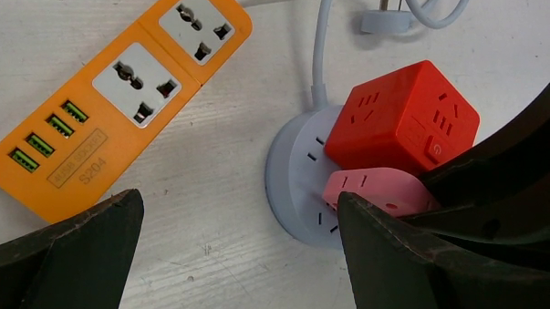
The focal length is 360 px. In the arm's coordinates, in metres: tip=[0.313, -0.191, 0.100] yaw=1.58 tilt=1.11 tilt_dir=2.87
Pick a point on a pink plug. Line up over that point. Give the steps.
Pink plug: pixel (389, 188)
Where the gripper would land: (179, 203)
Error right in the image ≈ 0.079 m
Error up in the image ≈ 0.006 m
Image right, in the arm's axes = (cos(yaw), sin(yaw)) = (cos(1.58), sin(1.58)) = (-0.009, 1.000)
Image up, in the arm's axes = (-sin(yaw), cos(yaw)) = (-1.000, -0.009)
Move = error right × image right + error up × image up = 0.079 × (-0.009, 1.000) + 0.006 × (-1.000, -0.009) = (-0.007, 0.079) m
Goal = tip + move = (0.313, -0.191) + (-0.007, 0.079) = (0.306, -0.112) m
Length of the move = √((-0.007)² + 0.079²) = 0.079 m
Lined up to begin with (within 0.02 m)? 0.079 ≥ 0.02, so no
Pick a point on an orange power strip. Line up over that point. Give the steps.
Orange power strip: pixel (58, 162)
Where the gripper would land: (179, 203)
Error right in the image ≈ -0.067 m
Error up in the image ≈ 0.018 m
Image right, in the arm's axes = (cos(yaw), sin(yaw)) = (cos(1.58), sin(1.58)) = (-0.009, 1.000)
Image up, in the arm's axes = (-sin(yaw), cos(yaw)) = (-1.000, -0.009)
Move = error right × image right + error up × image up = -0.067 × (-0.009, 1.000) + 0.018 × (-1.000, -0.009) = (-0.017, -0.067) m
Goal = tip + move = (0.313, -0.191) + (-0.017, -0.067) = (0.296, -0.258) m
Length of the move = √((-0.017)² + (-0.067)²) = 0.069 m
Lined up to begin with (within 0.02 m)? 0.069 ≥ 0.02, so no
